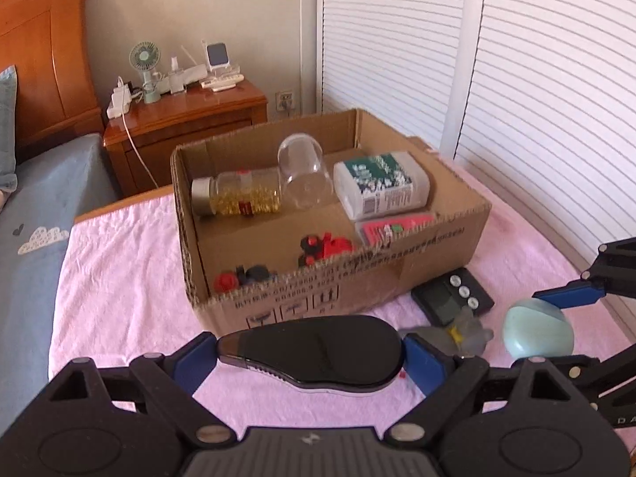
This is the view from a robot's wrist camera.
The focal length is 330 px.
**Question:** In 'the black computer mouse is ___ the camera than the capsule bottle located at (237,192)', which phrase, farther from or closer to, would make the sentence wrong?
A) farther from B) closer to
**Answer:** A

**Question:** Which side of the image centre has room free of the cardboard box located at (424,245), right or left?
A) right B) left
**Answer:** B

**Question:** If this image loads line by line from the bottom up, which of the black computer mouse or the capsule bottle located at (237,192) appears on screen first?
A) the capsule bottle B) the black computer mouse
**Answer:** B

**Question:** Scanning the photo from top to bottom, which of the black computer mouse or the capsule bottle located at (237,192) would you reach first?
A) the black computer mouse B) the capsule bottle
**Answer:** B

